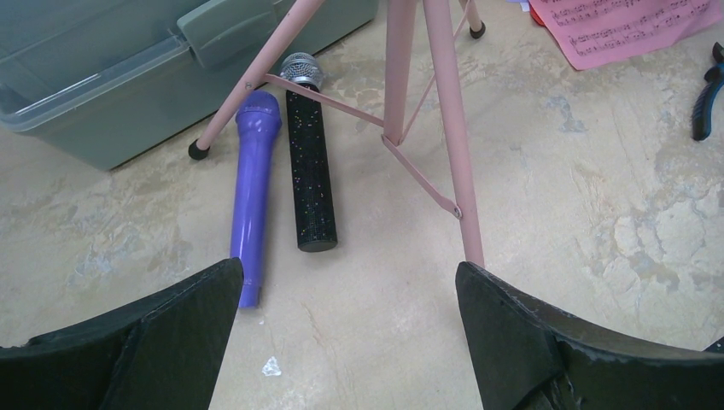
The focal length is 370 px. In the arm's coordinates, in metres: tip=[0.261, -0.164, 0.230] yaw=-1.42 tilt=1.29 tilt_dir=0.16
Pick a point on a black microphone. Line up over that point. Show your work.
Black microphone: at (315, 225)
Spot straight below the gripper: (367, 333)
Error right in the image ≈ -0.048 m
Error up in the image ≈ 0.093 m
Image right, in the arm's axes = (cos(yaw), sin(yaw)) = (cos(-1.42), sin(-1.42)) = (0.150, -0.989)
Image up, in the arm's axes = (-sin(yaw), cos(yaw)) = (0.989, 0.150)
Move = error right · image right + error up · image up = -0.048 · (0.150, -0.989) + 0.093 · (0.989, 0.150) = (0.085, 0.061) m
Target = tip + move = (0.261, -0.164) + (0.085, 0.061) = (0.346, -0.103) m
Length of the move = √(0.085² + 0.061²) = 0.105 m
Lined up already (within 0.02 m)? 0.105 ≥ 0.02, so no
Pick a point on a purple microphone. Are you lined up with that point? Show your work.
Purple microphone: at (257, 115)
Spot straight below the gripper: (367, 333)
Error right in the image ≈ -0.114 m
Error up in the image ≈ 0.214 m
Image right, in the arm's axes = (cos(yaw), sin(yaw)) = (cos(-1.42), sin(-1.42)) = (0.150, -0.989)
Image up, in the arm's axes = (-sin(yaw), cos(yaw)) = (0.989, 0.150)
Move = error right · image right + error up · image up = -0.114 · (0.150, -0.989) + 0.214 · (0.989, 0.150) = (0.195, 0.145) m
Target = tip + move = (0.261, -0.164) + (0.195, 0.145) = (0.456, -0.019) m
Length of the move = √(0.195² + 0.145²) = 0.243 m
Lined up (within 0.02 m)? 0.243 ≥ 0.02, so no
